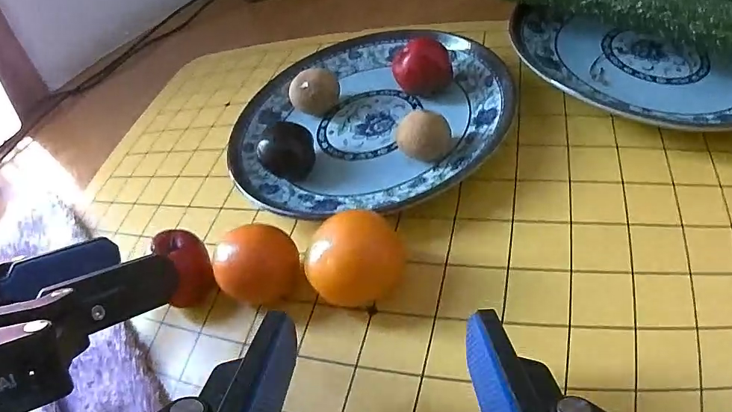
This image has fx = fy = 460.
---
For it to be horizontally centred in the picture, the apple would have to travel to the right.
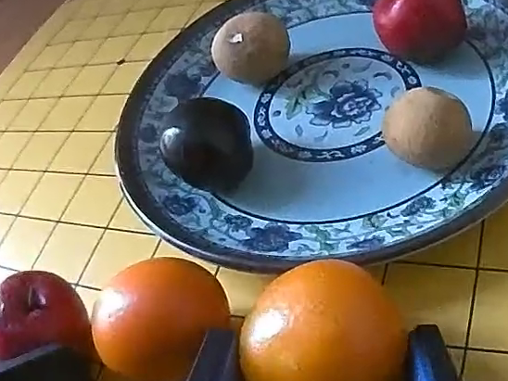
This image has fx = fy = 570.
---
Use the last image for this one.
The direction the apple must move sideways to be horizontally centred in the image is left.
